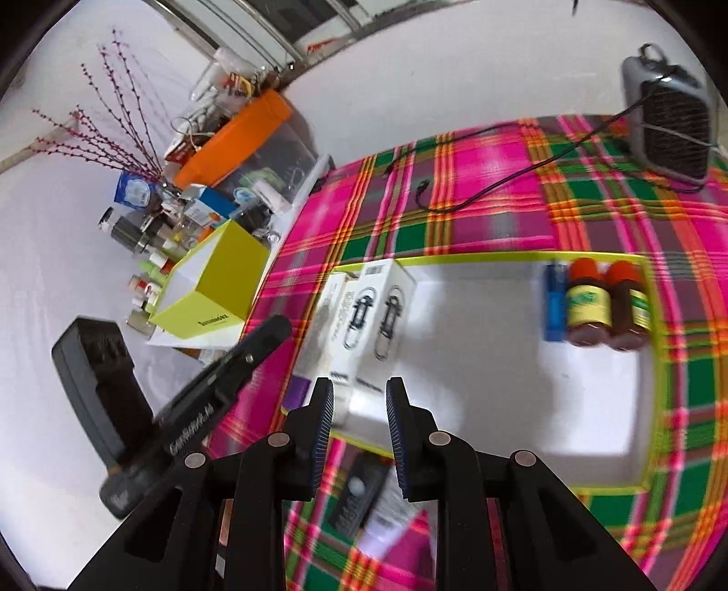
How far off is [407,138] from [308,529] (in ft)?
2.248

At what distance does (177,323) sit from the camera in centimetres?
45.3

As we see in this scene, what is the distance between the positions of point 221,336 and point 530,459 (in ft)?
1.529

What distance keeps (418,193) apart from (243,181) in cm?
38.8

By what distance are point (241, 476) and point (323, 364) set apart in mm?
162

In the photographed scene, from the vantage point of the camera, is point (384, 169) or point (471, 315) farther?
point (384, 169)

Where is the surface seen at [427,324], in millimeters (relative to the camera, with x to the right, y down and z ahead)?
(55, 10, 228)

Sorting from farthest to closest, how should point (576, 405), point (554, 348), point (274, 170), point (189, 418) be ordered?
point (274, 170) → point (554, 348) → point (576, 405) → point (189, 418)

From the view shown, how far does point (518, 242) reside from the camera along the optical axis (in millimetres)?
217

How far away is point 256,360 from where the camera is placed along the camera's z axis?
162mm

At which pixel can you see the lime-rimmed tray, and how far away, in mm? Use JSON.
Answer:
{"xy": [501, 259], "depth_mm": 188}

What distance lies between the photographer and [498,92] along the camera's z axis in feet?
1.203

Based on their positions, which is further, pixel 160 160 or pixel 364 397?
pixel 160 160

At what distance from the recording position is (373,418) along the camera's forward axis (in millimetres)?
216

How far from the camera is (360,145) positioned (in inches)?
22.66

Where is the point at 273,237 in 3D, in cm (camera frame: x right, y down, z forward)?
(-15.8, -13.5, 47.2)

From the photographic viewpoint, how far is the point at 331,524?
0.166 metres

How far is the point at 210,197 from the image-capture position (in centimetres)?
49.5
